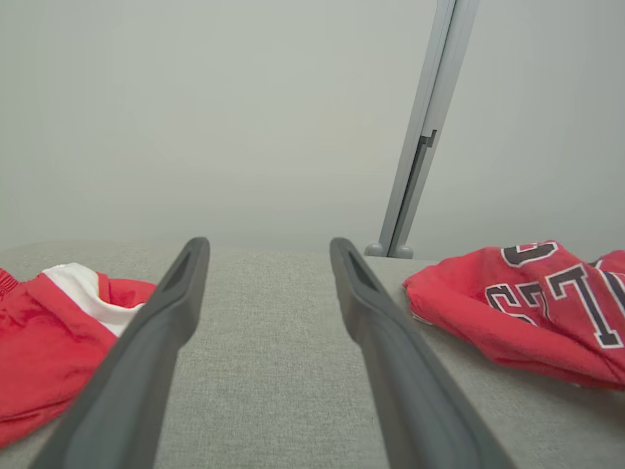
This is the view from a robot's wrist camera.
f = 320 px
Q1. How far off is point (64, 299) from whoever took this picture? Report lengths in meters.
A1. It's about 0.202m away.

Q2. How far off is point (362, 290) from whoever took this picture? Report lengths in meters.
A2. It's about 0.083m away.

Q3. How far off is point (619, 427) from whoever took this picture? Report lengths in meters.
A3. It's about 0.242m away.

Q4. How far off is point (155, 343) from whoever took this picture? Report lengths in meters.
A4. It's about 0.067m away.

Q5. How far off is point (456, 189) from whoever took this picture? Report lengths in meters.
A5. It's about 0.709m away.

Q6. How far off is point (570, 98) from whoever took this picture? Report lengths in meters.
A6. It's about 0.643m away.

